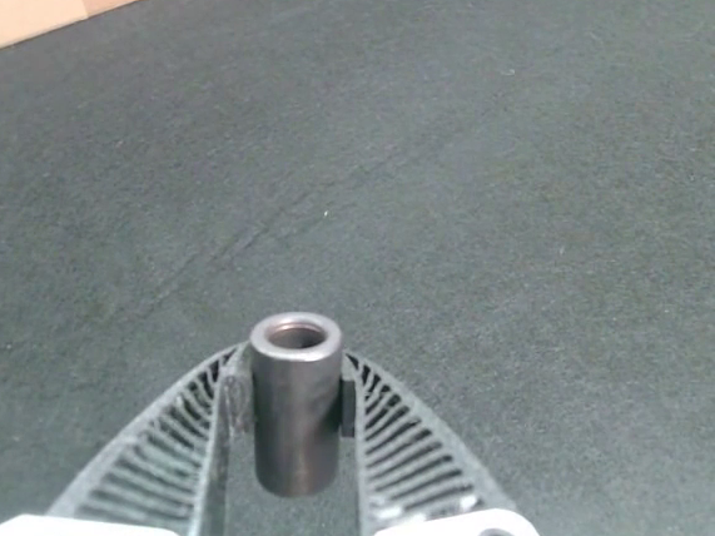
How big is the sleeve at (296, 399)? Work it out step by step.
Real size ≈ 4.1 cm
Opposite edges: (296, 312), (296, 496)
Size in pixels = 496 - 312 = 184 px
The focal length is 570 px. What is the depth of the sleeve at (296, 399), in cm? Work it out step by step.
Depth = focal length × real size / size in pixels = 570 × 4.1 / 184 = 12.7 cm
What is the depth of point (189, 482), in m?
0.090
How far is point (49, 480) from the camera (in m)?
0.186
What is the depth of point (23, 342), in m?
0.214
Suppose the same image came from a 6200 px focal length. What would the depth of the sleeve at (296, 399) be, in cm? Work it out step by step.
Depth = focal length × real size / size in pixels = 6200 × 4.1 / 184 = 138.2 cm
